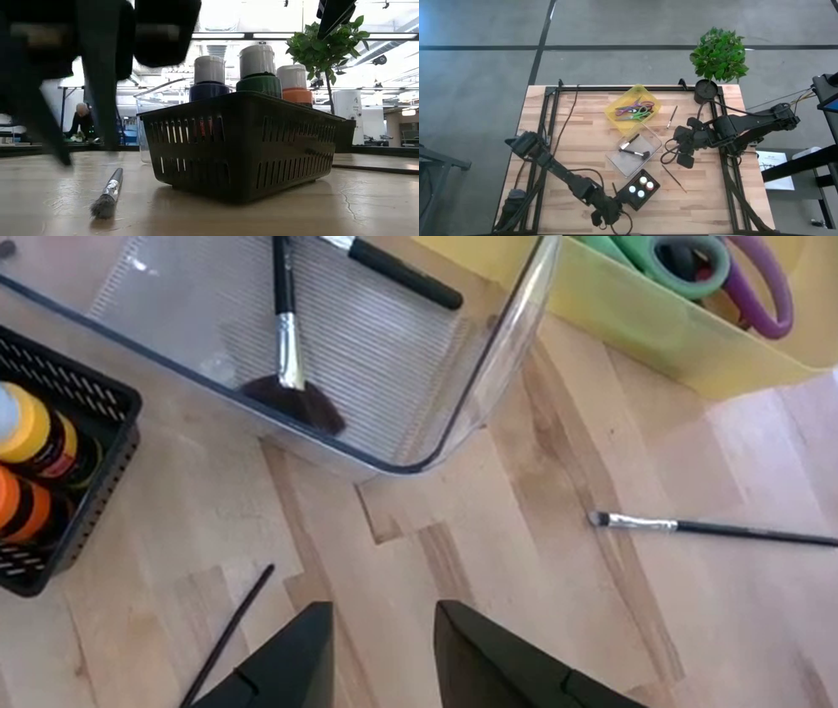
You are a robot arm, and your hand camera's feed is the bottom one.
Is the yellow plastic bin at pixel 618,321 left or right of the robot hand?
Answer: Right, that's it.
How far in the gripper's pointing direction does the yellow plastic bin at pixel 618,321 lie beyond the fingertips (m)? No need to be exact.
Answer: 0.24 meters along the approach axis.
